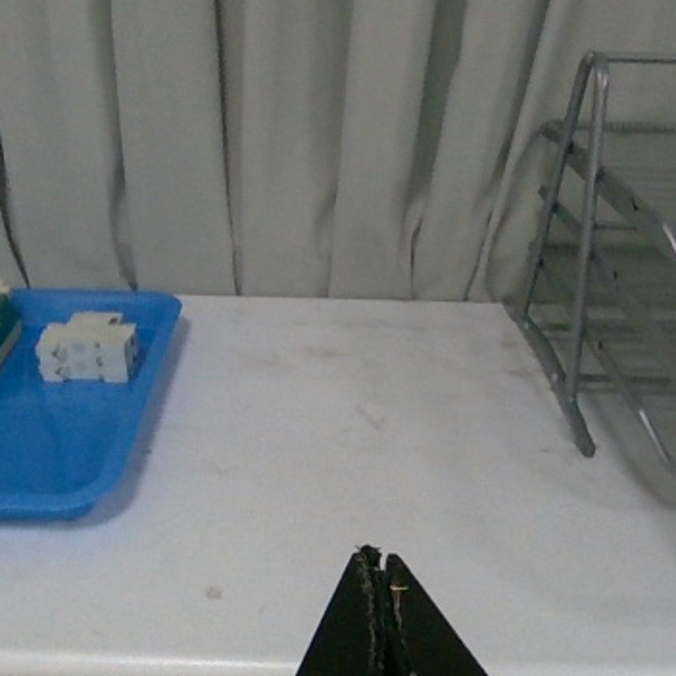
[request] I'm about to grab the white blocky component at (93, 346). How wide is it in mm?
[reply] 82 mm
